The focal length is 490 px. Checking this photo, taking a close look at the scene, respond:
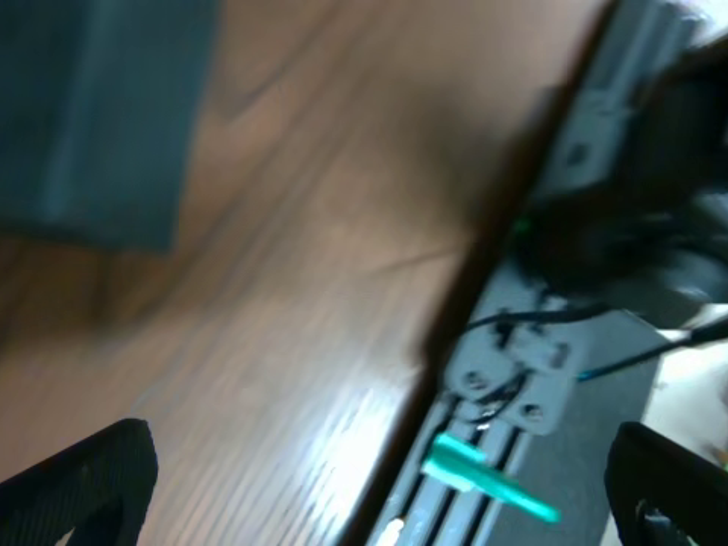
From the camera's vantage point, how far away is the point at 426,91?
0.30 meters

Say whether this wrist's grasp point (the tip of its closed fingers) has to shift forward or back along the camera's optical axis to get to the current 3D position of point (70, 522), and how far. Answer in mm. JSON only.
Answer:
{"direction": "back", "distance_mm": 21}

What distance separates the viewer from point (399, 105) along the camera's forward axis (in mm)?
295

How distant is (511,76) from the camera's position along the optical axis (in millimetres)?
313

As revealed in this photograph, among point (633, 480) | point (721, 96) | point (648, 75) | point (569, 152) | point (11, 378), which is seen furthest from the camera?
point (648, 75)

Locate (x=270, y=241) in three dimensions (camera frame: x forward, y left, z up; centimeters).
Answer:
(27.1, 5.1, 1.7)

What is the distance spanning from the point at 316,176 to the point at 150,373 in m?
0.14

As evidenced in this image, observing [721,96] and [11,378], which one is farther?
[11,378]

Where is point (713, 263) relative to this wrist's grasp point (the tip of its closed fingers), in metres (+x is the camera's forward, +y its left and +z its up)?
(0.063, -0.114, 0.037)

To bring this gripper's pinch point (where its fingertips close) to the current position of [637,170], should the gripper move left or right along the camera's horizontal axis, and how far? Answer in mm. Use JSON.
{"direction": "right", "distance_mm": 88}

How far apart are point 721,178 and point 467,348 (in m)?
0.15

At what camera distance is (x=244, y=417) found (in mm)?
259

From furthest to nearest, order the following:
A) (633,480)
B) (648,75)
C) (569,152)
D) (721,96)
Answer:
(648,75) → (569,152) → (721,96) → (633,480)

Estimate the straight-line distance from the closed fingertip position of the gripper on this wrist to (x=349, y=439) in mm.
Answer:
184

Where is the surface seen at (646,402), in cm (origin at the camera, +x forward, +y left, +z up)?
(29.7, -17.4, -8.0)

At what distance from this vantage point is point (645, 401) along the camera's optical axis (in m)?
0.30

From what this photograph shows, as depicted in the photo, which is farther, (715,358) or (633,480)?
(715,358)

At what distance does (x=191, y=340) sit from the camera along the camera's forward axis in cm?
25.8

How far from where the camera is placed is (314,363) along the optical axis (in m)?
0.27

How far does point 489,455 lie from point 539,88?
0.23 m

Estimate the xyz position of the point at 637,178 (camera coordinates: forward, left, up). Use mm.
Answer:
(157, -89, 31)

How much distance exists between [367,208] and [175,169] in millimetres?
105

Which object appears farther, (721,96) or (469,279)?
(469,279)

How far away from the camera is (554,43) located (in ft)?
1.06

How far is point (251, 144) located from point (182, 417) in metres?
0.15

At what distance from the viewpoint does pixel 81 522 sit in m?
0.08

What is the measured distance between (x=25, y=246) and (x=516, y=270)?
0.828 feet
